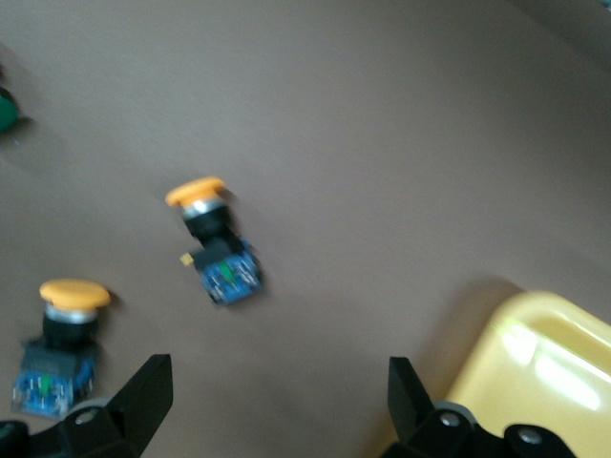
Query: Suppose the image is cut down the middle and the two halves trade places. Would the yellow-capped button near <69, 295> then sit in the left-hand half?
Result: no
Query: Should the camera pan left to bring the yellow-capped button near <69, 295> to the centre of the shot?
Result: yes
